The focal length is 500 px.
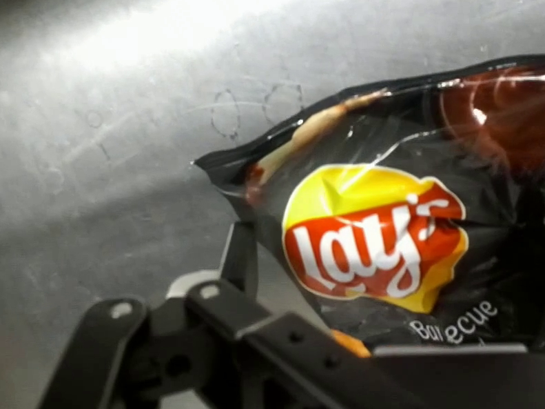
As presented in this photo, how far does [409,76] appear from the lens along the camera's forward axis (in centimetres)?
17.3

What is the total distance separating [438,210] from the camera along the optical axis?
137mm

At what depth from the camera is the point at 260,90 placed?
0.186 meters

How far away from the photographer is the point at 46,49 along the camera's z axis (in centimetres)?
19.7

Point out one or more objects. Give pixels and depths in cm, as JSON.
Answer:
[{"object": "packet", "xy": [382, 194], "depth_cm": 13.9}]

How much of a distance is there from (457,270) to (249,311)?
68mm

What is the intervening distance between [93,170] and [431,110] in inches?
5.58

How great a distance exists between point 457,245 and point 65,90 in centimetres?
15.9

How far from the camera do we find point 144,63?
0.192 m

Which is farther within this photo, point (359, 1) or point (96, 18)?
point (96, 18)

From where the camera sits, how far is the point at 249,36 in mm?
180

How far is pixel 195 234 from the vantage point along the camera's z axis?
8.45 inches

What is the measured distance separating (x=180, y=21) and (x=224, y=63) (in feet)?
0.071

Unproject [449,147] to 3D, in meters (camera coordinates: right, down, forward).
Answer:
(0.048, -0.015, 0.134)

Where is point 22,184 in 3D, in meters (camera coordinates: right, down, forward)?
(-0.106, -0.009, 0.220)

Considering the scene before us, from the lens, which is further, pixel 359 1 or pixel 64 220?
pixel 64 220

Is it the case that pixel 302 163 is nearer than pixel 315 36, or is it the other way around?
pixel 302 163

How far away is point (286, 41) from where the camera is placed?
0.178 metres
